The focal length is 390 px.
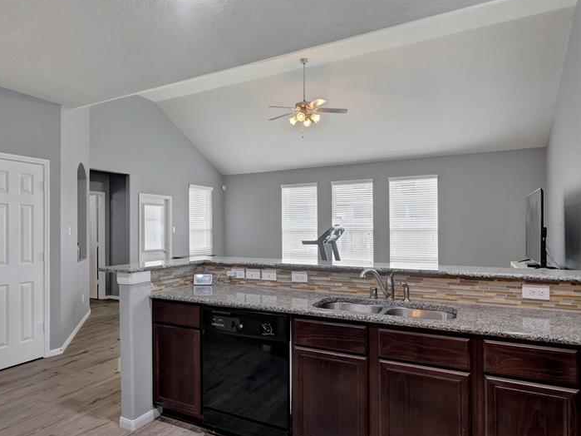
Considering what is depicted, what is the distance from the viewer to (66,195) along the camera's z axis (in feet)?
14.0

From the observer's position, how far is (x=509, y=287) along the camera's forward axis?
2.36 meters

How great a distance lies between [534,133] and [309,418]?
20.6 ft

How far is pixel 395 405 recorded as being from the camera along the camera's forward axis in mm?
2010

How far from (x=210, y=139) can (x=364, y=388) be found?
6712 millimetres

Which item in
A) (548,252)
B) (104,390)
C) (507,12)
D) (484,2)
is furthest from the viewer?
(548,252)

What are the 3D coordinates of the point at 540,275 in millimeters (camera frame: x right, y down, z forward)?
(1337, 319, 2295)

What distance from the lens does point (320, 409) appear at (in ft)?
7.11

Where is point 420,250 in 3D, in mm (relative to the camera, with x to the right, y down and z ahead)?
(2364, 627, 7624)

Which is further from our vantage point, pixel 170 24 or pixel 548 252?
pixel 548 252

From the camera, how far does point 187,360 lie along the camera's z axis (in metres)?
2.54

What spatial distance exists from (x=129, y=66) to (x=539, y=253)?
161 inches

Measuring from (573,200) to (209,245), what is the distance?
644 centimetres

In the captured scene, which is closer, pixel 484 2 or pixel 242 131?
pixel 484 2

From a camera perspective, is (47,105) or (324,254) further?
(324,254)

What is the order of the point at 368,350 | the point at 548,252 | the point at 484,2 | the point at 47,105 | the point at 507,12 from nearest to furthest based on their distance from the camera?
1. the point at 368,350
2. the point at 484,2
3. the point at 47,105
4. the point at 507,12
5. the point at 548,252

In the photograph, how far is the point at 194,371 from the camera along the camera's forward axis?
2525 millimetres

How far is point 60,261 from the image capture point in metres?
4.05

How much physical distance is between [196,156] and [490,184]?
18.4 feet

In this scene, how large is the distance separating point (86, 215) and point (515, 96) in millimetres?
6357

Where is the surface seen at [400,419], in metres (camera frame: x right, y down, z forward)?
(0.54, 1.01, 2.00)

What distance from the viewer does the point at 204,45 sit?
2850 mm

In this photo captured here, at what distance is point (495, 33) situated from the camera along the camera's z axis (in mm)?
4997
